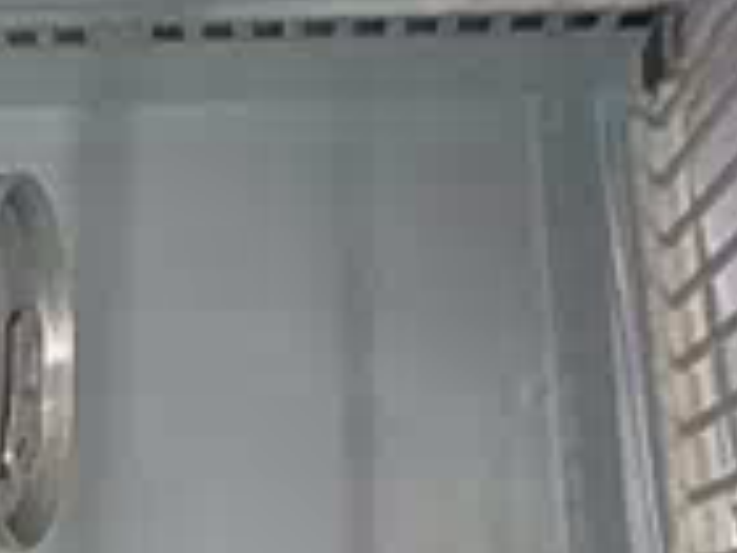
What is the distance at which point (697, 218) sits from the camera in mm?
309

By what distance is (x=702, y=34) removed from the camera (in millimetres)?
311

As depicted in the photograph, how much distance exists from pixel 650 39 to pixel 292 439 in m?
0.145

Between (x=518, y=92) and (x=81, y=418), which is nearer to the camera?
(x=81, y=418)

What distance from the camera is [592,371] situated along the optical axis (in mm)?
340

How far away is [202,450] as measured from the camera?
1.053 feet

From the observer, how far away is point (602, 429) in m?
0.334

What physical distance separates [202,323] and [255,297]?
17mm

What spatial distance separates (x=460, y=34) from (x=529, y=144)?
43 millimetres

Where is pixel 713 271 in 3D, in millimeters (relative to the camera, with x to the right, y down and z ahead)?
(79, 0, 297)

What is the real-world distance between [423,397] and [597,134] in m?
0.094

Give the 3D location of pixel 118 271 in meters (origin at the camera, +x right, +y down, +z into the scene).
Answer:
(-0.075, -0.002, 0.335)

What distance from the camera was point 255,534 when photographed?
0.315 meters

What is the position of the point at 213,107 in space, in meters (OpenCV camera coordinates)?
(-0.049, -0.052, 0.354)

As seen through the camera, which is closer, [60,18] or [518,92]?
[60,18]

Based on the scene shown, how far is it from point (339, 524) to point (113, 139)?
0.441 ft

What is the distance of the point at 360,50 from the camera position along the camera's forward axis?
0.337 meters

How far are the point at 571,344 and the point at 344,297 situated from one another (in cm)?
6.4

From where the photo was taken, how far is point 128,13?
317 mm

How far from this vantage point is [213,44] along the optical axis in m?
0.331
